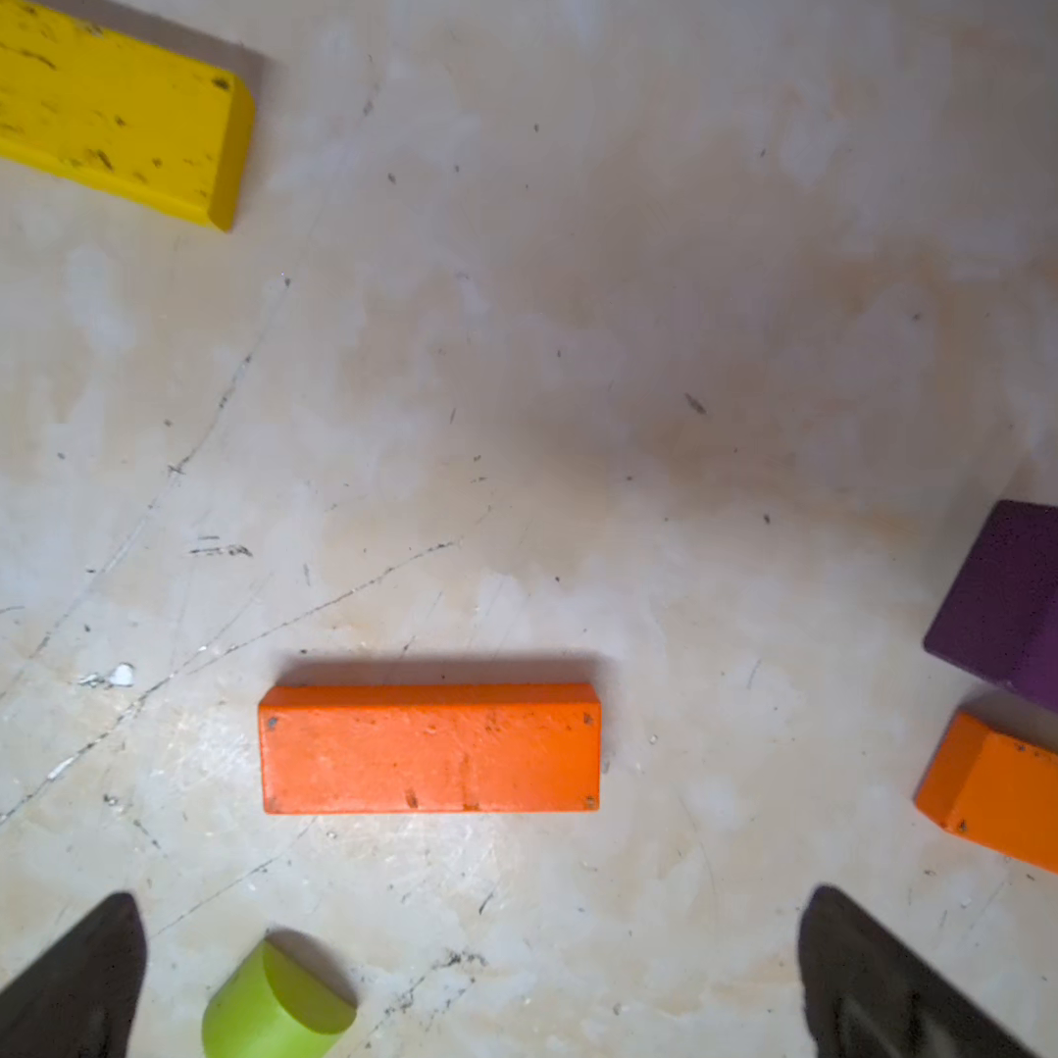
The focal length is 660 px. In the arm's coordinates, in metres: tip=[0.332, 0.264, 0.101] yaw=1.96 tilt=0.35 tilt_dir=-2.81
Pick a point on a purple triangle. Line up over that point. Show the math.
Purple triangle: at (1028, 628)
Spot straight below the gripper: (447, 734)
Error right in the picture ≈ 0.142 m
Error up in the picture ≈ 0.030 m
Picture right, in the arm's axes = (cos(yaw), sin(yaw)) = (cos(1.96), sin(1.96)) = (-0.379, 0.925)
Picture up, in the arm's axes = (-sin(yaw), cos(yaw)) = (-0.925, -0.379)
Move = error right × picture right + error up × picture up = 0.142 × (-0.379, 0.925) + 0.030 × (-0.925, -0.379) = (-0.082, 0.120) m
Target = tip + move = (0.332, 0.264) + (-0.082, 0.120) = (0.250, 0.384) m
Distance to move = √((-0.082)² + 0.120²) = 0.145 m
Lined up to begin with (within 0.02 m)? 0.145 ≥ 0.02, so no
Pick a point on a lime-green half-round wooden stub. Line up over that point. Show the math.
Lime-green half-round wooden stub: at (276, 1020)
Spot straight below the gripper: (447, 734)
Error right in the picture ≈ -0.048 m
Error up in the picture ≈ -0.078 m
Picture right, in the arm's axes = (cos(yaw), sin(yaw)) = (cos(1.96), sin(1.96)) = (-0.379, 0.925)
Picture up, in the arm's axes = (-sin(yaw), cos(yaw)) = (-0.925, -0.379)
Move = error right × picture right + error up × picture up = -0.048 × (-0.379, 0.925) + (-0.078) × (-0.925, -0.379) = (0.090, -0.015) m
Target = tip + move = (0.332, 0.264) + (0.090, -0.015) = (0.422, 0.249) m
Distance to move = √(0.090² + (-0.015)²) = 0.091 m
Lined up to begin with (within 0.02 m)? 0.091 ≥ 0.02, so no
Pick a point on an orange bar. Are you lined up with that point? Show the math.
Orange bar: at (361, 750)
Spot straight below the gripper: (447, 734)
Error right in the picture ≈ -0.023 m
Error up in the picture ≈ -0.004 m
Picture right, in the arm's axes = (cos(yaw), sin(yaw)) = (cos(1.96), sin(1.96)) = (-0.379, 0.925)
Picture up, in the arm's axes = (-sin(yaw), cos(yaw)) = (-0.925, -0.379)
Move = error right × picture right + error up × picture up = -0.023 × (-0.379, 0.925) + (-0.004) × (-0.925, -0.379) = (0.012, -0.020) m
Target = tip + move = (0.332, 0.264) + (0.012, -0.020) = (0.344, 0.244) m
Distance to move = √(0.012² + (-0.020)²) = 0.023 m
Lined up (within 0.02 m)? 0.023 ≥ 0.02, so no
